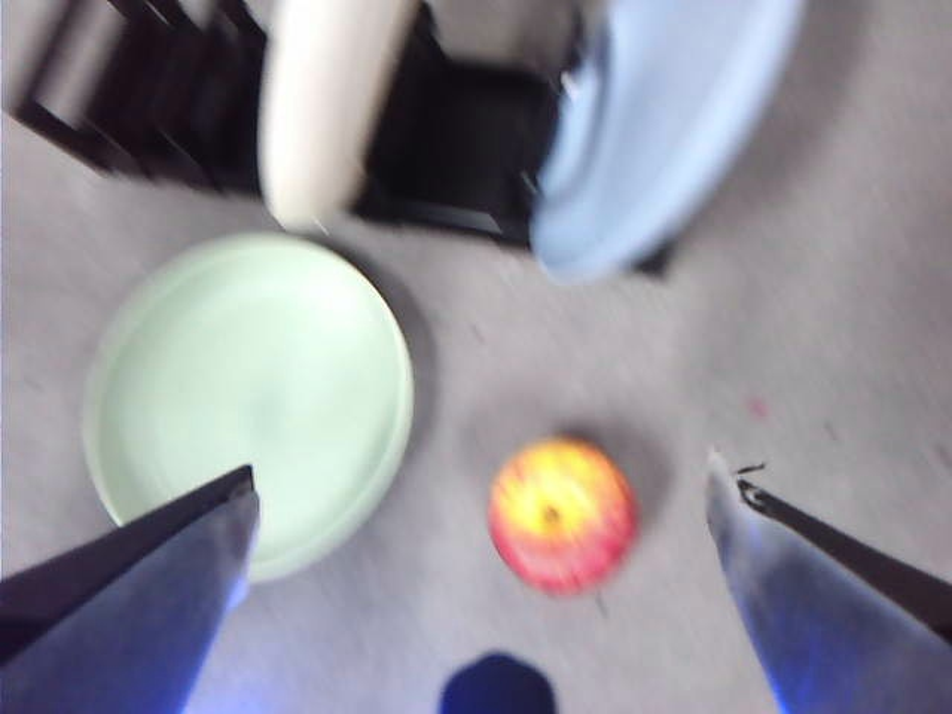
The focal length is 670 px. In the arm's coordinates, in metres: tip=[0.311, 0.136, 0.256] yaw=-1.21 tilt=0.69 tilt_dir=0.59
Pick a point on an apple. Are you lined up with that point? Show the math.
Apple: at (563, 506)
Going straight down, the gripper lands at: (556, 525)
Error right in the picture ≈ 0.003 m
Error up in the picture ≈ 0.008 m
Picture right, in the arm's axes = (cos(yaw), sin(yaw)) = (cos(-1.21), sin(-1.21)) = (0.353, -0.936)
Picture up, in the arm's axes = (-sin(yaw), cos(yaw)) = (0.936, 0.353)
Move = error right × picture right + error up × picture up = 0.003 × (0.353, -0.936) + 0.008 × (0.936, 0.353) = (0.009, 0.000) m
Goal = tip + move = (0.311, 0.136) + (0.009, 0.000) = (0.320, 0.136) m
Length of the move = √(0.009² + 0.000²) = 0.009 m
Lined up (within 0.02 m)? 0.009 < 0.02, so yes
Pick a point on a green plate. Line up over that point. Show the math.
Green plate: at (259, 356)
Going straight down, the gripper lands at: (556, 525)
Error right in the picture ≈ -0.187 m
Error up in the picture ≈ 0.105 m
Picture right, in the arm's axes = (cos(yaw), sin(yaw)) = (cos(-1.21), sin(-1.21)) = (0.353, -0.936)
Picture up, in the arm's axes = (-sin(yaw), cos(yaw)) = (0.936, 0.353)
Move = error right × picture right + error up × picture up = -0.187 × (0.353, -0.936) + 0.105 × (0.936, 0.353) = (0.032, 0.212) m
Goal = tip + move = (0.311, 0.136) + (0.032, 0.212) = (0.343, 0.348) m
Length of the move = √(0.032² + 0.212²) = 0.214 m
Lined up before the move (within 0.02 m)? 0.214 ≥ 0.02, so no
